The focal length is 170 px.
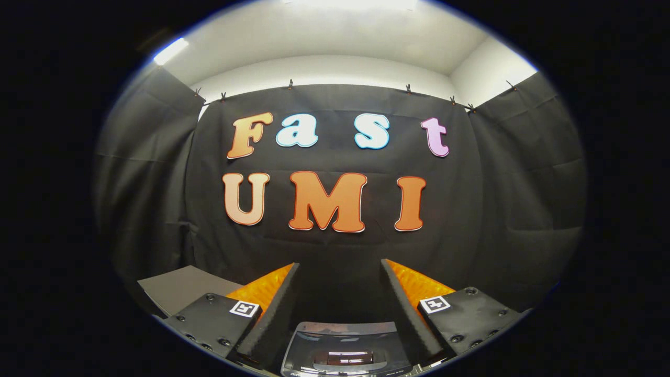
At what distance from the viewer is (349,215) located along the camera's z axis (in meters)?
0.816

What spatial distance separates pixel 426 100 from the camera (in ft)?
3.100

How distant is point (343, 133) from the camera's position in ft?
2.846

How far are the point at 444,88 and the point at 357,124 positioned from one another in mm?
1172

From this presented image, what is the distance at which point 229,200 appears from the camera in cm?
79.9

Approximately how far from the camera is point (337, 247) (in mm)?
803

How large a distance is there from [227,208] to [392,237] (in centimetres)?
92.3

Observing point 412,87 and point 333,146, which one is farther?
point 412,87

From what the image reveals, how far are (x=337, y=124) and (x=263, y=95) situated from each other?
620 mm

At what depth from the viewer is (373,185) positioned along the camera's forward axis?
835 millimetres

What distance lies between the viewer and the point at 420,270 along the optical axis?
80.4 cm

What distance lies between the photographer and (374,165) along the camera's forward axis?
846 mm

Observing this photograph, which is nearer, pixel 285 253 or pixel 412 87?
pixel 285 253

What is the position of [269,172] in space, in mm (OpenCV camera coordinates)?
(-367, -116, 819)

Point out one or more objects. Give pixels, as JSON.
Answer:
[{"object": "washing machine", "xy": [345, 351]}, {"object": "flat grey board", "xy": [180, 285]}, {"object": "black cloth wall", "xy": [141, 172]}, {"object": "pale wall", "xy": [486, 68]}]

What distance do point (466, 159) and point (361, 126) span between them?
758 mm

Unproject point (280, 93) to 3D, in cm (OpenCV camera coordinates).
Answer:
(-39.5, -75.6, 88.9)
